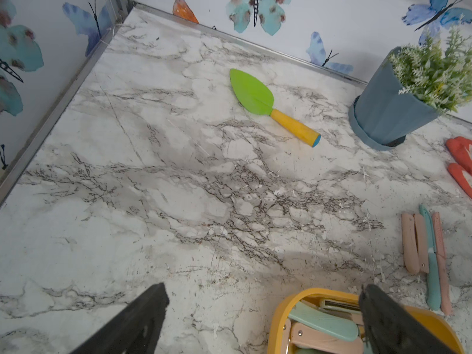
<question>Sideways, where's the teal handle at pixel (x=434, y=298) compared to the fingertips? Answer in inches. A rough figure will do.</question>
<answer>Close to 11in to the right.</answer>
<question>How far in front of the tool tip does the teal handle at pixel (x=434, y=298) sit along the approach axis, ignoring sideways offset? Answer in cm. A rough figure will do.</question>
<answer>I'd say 15cm.</answer>
